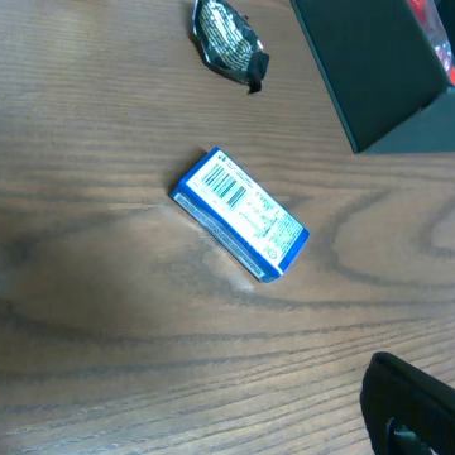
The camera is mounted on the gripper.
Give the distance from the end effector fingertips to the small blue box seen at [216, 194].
14.4 cm
